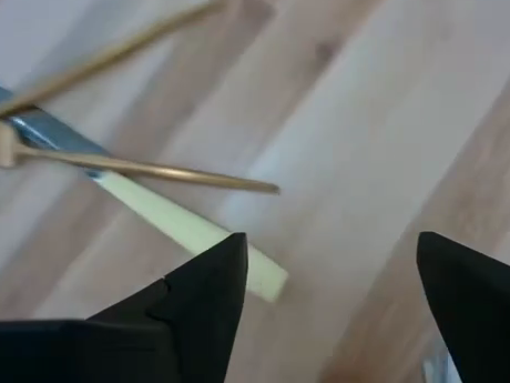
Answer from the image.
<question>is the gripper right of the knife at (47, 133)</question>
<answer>Yes.</answer>
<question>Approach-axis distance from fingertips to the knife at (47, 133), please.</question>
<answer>Close to 3.7 in.</answer>
